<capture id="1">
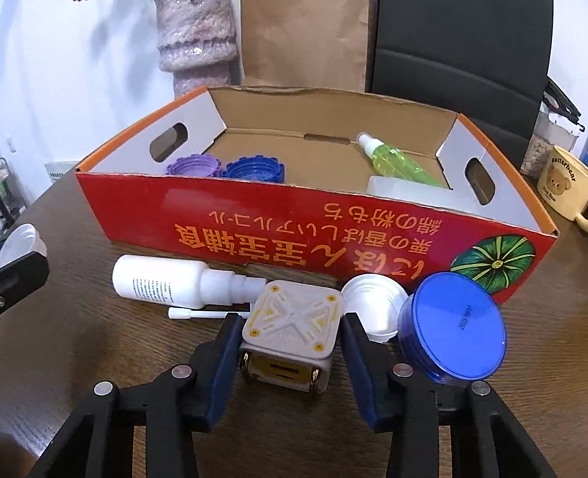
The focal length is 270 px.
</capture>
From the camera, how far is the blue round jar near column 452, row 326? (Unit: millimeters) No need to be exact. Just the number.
113

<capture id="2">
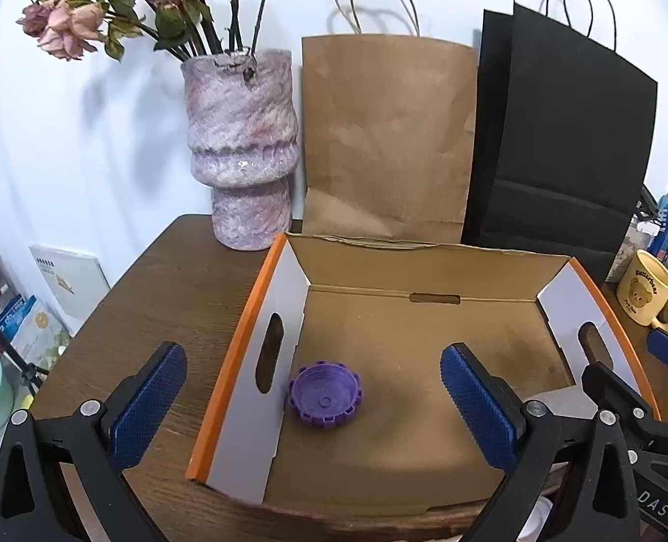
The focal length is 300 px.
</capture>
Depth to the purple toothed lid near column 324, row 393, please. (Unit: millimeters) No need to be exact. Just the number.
204

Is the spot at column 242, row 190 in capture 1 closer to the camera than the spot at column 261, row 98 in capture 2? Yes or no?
Yes

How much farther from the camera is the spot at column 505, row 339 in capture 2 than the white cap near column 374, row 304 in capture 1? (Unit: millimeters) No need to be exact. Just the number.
127

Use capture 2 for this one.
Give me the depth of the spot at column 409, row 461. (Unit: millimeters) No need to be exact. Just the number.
178

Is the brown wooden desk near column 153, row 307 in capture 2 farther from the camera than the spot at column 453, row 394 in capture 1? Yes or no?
Yes

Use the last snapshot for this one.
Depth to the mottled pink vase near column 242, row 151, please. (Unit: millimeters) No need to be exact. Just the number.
277

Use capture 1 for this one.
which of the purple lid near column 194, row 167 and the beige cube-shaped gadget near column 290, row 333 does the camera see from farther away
purple lid

